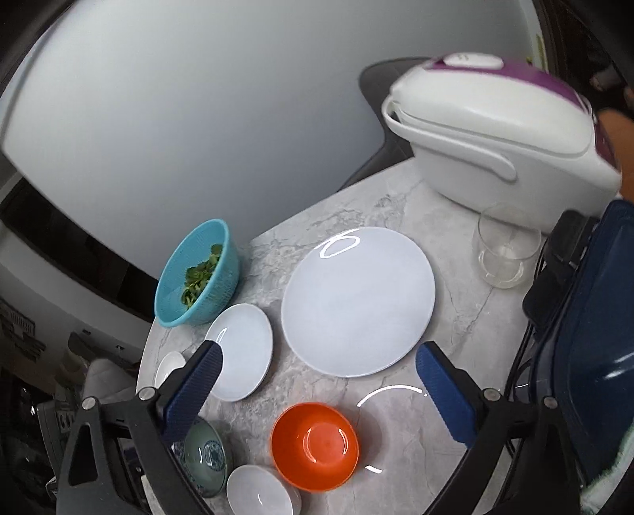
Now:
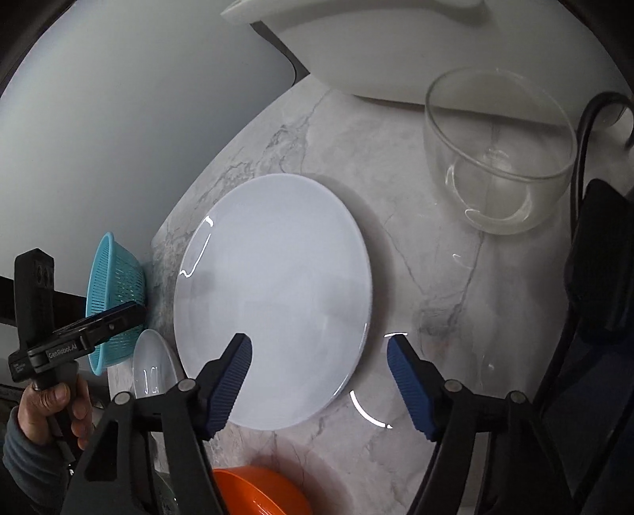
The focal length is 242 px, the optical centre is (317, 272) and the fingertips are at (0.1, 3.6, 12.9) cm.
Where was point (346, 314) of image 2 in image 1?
[414, 318]
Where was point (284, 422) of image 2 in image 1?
[356, 373]
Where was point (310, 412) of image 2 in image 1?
[377, 369]
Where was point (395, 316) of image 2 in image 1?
[440, 321]
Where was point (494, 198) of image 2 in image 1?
[502, 270]
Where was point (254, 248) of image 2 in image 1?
[363, 270]
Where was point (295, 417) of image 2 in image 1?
[365, 371]
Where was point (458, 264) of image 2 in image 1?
[477, 300]
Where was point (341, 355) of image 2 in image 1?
[405, 339]
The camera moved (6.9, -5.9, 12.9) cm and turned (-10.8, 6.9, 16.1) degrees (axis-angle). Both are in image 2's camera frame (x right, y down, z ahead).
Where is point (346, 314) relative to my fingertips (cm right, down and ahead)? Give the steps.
Match in image 1: (414, 318)
Lens distortion: small
Without the rotation = (414, 318) rotated by (10.8, -6.9, -16.1) degrees = (383, 248)
Parallax in y = 248 - 314 = -66 px
Pixels from centre = 248 - 272 = -24 px
Depth = (focal length * move down - pixels from centre * move ahead) / parallax = (242 * (-5.9) - (-24) * 12.9) / (-66) = (-1427.8 - (-309.6)) / (-66) = -1118.2 / (-66) = 16.9 cm
Right of the camera = (x - centre x) * depth / focal length = (346 - 317) * 16.9 / 242 = 2.0 cm
Down from the camera = (y - centre y) * depth / focal length = (314 - 272) * 16.9 / 242 = 2.9 cm
Offset = (right, down, depth) - fingertips = (2.0, 2.9, 16.9) - (0.1, 3.6, 12.9) = (1.9, -0.7, 4.0) cm
Between the fingers? no
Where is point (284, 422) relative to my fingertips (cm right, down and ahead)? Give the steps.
Match in image 1: (356, 373)
Lens distortion: too large to triangulate
Depth by eye ≈ 16.1 cm
Right of the camera ≈ -2.6 cm
Down from the camera ≈ 11.8 cm
Offset = (right, down, depth) - fingertips = (-2.6, 11.8, 16.1) - (0.1, 3.6, 12.9) = (-2.7, 8.2, 3.2) cm
Between the fingers? no
